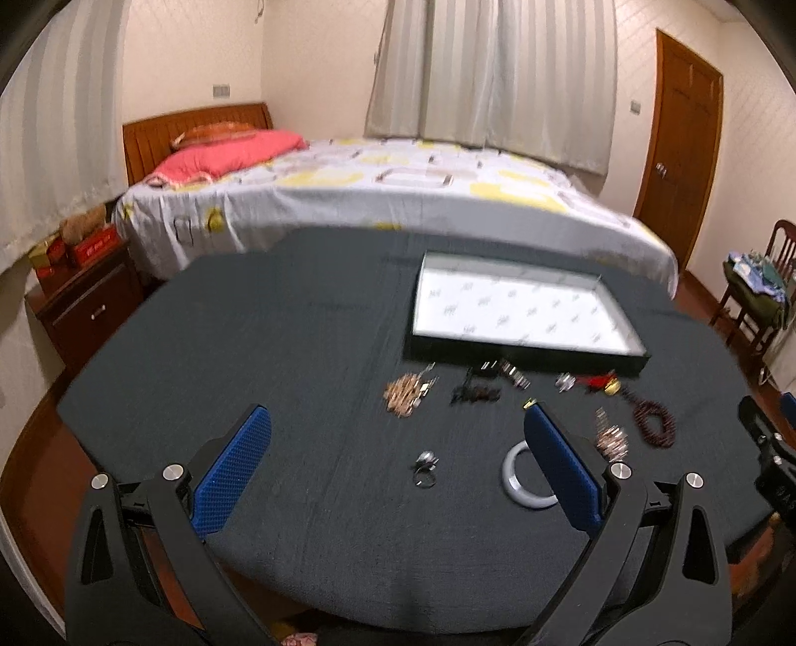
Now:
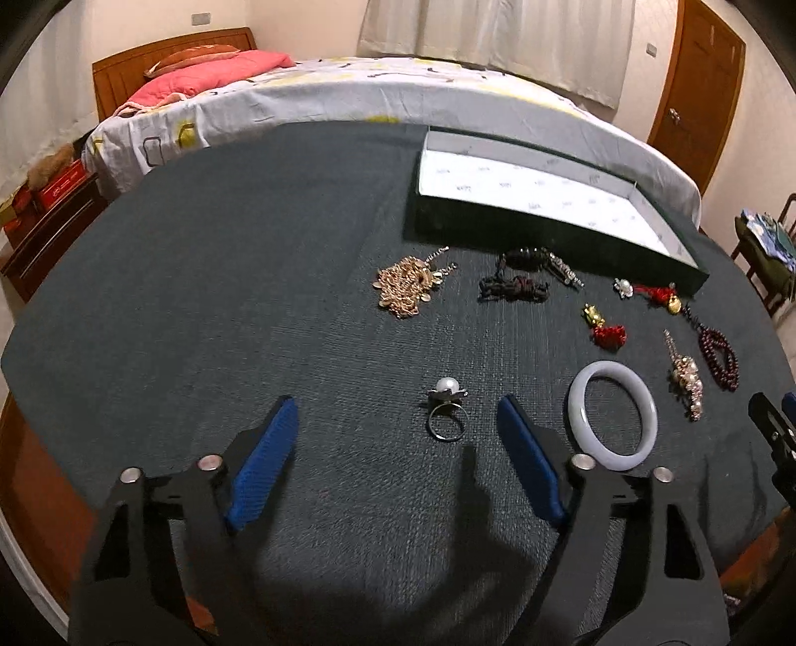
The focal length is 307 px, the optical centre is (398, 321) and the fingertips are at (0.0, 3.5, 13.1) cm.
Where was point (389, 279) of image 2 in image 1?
[393, 391]
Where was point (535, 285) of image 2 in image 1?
[490, 391]
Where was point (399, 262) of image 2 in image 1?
[400, 378]
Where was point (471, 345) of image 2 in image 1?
[443, 432]
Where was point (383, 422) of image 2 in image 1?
[388, 477]
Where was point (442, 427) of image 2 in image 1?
[422, 479]
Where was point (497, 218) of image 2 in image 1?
[469, 345]
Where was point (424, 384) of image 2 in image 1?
[413, 456]
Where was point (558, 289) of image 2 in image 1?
[509, 390]
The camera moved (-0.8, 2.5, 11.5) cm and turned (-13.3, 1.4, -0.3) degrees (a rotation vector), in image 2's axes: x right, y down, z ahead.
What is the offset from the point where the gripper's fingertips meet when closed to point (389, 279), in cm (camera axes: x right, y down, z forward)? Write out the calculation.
Match in image 1: (393, 391)
Lens distortion: small
Corrected for the turn = (393, 391) rotated by (13.3, -1.4, 0.3) degrees = (386, 319)
Disparity in y = 319 - 279 = 40 px
Pixels from centre = 319 - 321 = -2 px
Depth = (focal length × move down - pixels from centre × move ahead) / disparity = (307 × 2.5 - (-2) × 11.5) / 40 = (767.5 - (-23)) / 40 = 790.5 / 40 = 19.8 cm
Right of the camera = (x - centre x) × depth / focal length = (389 - 398) × 19.8 / 307 = -0.6 cm
Down from the camera = (y - centre y) × depth / focal length = (279 - 321) × 19.8 / 307 = -2.7 cm
From the fingertips = (right, down, depth) - fingertips = (-0.6, -2.7, 19.8) - (0.0, 3.5, 13.1) = (-0.6, -6.2, 6.7) cm
Would the fingertips close on that exact spot? no
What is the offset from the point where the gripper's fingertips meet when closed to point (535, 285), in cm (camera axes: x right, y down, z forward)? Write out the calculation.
Match in image 1: (490, 391)
Lens distortion: too large to triangulate
Estimated depth ≈ 19.4 cm
Right of the camera ≈ 9.3 cm
Down from the camera ≈ -2.4 cm
From the fingertips = (right, down, depth) - fingertips = (9.3, -2.4, 19.4) - (0.0, 3.5, 13.1) = (9.3, -5.9, 6.3) cm
Would the fingertips close on that exact spot? no
